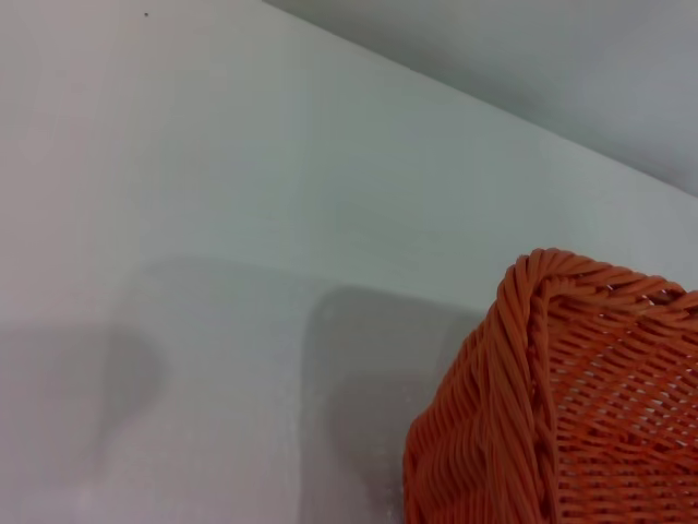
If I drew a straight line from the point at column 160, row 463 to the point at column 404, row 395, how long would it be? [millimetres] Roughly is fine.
109 mm

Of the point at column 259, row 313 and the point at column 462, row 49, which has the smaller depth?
the point at column 259, row 313

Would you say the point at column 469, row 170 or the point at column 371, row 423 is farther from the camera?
the point at column 469, row 170

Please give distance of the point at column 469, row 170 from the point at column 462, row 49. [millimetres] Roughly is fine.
92 mm

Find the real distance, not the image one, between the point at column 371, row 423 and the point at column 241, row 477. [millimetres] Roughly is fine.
62 mm

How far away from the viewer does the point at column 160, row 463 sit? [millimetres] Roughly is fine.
215 mm

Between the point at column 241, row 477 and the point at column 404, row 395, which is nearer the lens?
the point at column 241, row 477

